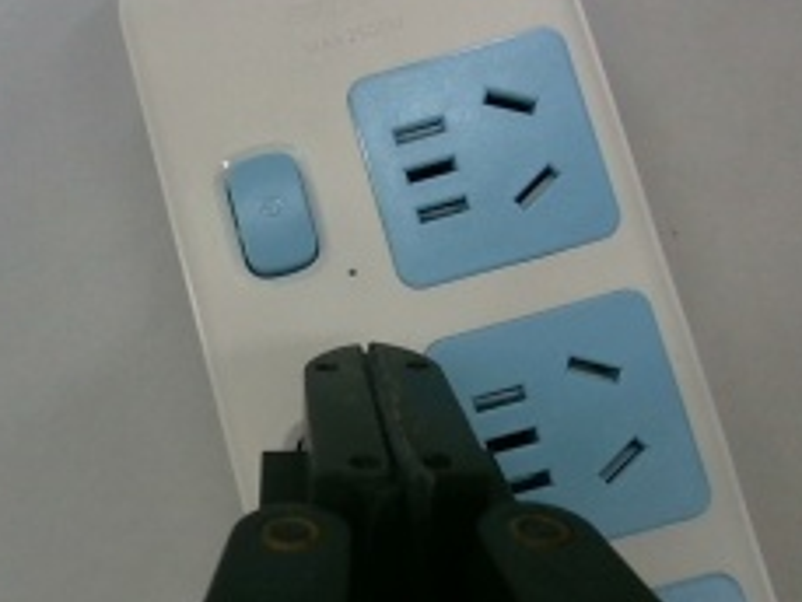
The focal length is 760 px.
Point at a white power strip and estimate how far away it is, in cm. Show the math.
Position in the image: (281, 26)
Endpoints: (212, 369), (654, 232)
Span in pixels = sqrt((654 - 212)^2 + (369 - 232)^2) = 463 px
Real span ≈ 7.0 cm
Distance from the camera = focal length * real span / span in pixels = 760 * 7.0 / 463 = 11.5 cm
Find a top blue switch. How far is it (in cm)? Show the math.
Position in the image: (271, 215)
Endpoints: (255, 155), (287, 269)
Span in pixels = sqrt((287 - 255)^2 + (269 - 155)^2) = 118 px
Real span ≈ 1.9 cm
Distance from the camera = focal length * real span / span in pixels = 760 * 1.9 / 118 = 12.2 cm
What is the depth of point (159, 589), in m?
0.141
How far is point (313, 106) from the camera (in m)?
0.120
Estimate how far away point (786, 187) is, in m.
0.142
